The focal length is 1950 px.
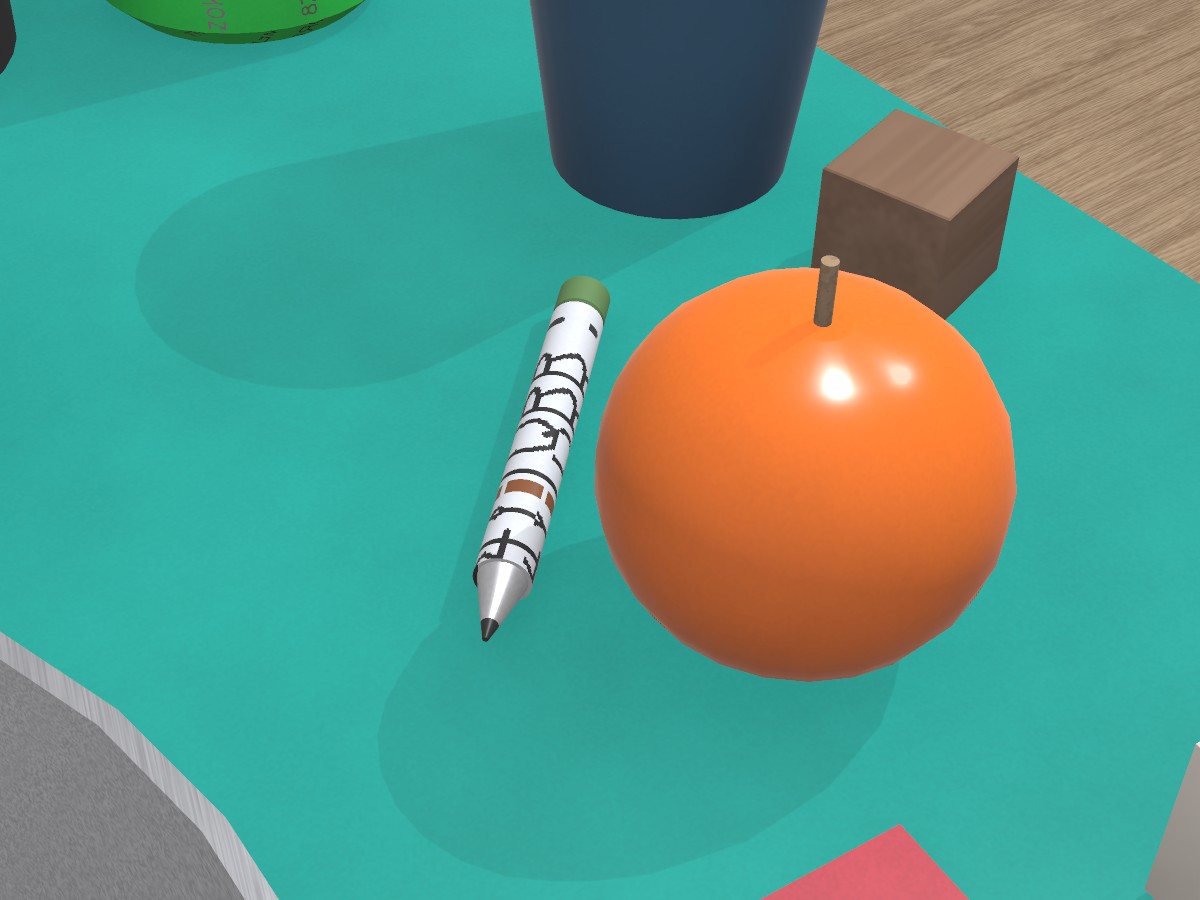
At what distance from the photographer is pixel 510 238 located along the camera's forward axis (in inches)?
14.65

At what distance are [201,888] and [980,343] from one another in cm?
19.2

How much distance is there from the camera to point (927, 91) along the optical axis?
7.016 ft

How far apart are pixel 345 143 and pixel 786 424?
0.559ft

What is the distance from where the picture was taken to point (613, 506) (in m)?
0.271

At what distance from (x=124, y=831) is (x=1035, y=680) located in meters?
0.139

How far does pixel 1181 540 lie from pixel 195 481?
6.32 inches

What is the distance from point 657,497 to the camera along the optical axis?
0.262 meters

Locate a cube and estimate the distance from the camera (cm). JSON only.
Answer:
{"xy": [916, 210], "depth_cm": 33.9}

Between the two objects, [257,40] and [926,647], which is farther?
[257,40]

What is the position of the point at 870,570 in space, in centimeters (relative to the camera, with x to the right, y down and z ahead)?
(3.6, 1.6, 25.6)

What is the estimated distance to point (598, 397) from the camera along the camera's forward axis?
13.29 inches

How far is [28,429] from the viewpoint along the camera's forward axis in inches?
12.89

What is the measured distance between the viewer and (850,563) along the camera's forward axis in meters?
0.255

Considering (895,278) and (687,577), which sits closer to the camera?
(687,577)

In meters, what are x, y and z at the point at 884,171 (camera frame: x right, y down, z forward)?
(0.051, -0.050, 0.346)

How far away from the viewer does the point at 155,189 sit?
0.381 meters

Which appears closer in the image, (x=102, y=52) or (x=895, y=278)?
(x=895, y=278)
